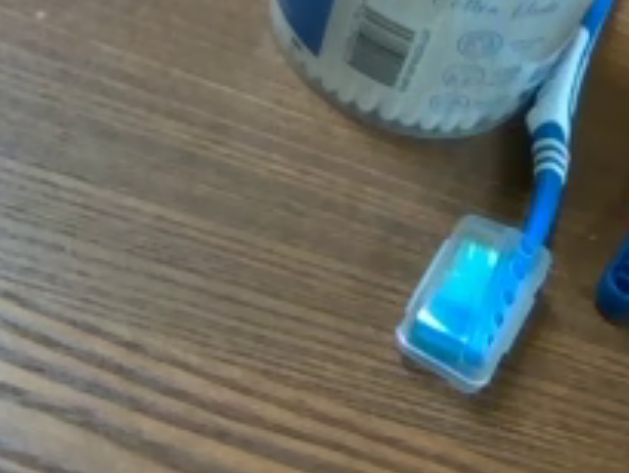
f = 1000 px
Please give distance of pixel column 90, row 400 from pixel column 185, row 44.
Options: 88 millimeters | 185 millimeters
88 millimeters
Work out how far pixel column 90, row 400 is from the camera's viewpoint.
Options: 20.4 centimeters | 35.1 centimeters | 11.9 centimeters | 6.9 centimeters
20.4 centimeters
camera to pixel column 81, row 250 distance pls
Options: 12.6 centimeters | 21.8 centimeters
21.8 centimeters
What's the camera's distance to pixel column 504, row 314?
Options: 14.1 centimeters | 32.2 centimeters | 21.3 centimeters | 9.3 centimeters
21.3 centimeters
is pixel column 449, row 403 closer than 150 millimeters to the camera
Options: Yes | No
No
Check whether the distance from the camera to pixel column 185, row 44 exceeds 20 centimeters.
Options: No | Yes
Yes
